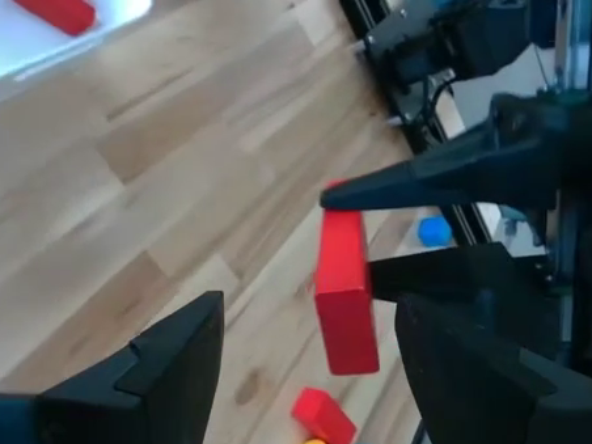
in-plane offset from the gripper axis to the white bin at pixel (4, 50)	19 cm left; 8 cm up
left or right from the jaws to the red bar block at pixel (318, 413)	Right
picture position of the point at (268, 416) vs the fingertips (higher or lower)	Lower
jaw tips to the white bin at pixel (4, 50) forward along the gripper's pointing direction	19 cm
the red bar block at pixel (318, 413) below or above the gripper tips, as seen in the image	Below
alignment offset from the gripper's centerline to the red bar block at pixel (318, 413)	3 cm right; 22 cm down
